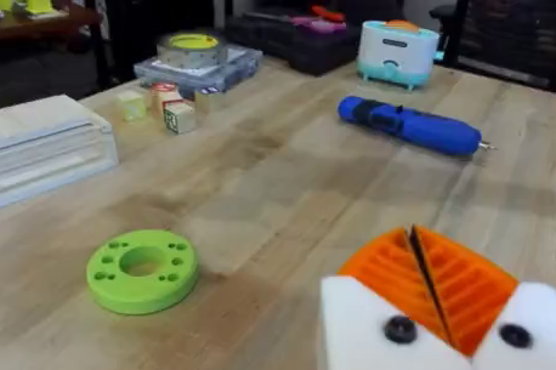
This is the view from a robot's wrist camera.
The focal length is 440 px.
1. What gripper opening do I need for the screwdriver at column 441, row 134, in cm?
4.2 cm
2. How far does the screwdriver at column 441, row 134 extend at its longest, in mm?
230 mm
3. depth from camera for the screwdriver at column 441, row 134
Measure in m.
0.587 m
